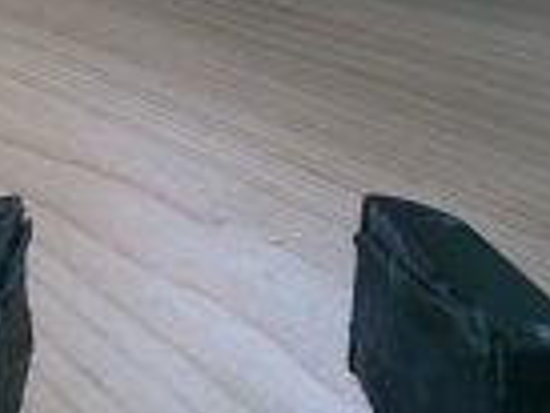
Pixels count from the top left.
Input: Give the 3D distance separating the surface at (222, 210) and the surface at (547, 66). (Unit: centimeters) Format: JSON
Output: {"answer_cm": 7.3}
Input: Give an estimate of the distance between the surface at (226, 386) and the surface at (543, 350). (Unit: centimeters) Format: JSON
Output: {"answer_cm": 10.1}
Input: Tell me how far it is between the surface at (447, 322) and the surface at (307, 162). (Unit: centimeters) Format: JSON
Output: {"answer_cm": 11.3}
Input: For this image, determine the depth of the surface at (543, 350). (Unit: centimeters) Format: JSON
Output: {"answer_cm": 7.4}
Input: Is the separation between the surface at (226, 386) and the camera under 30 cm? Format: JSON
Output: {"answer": true}
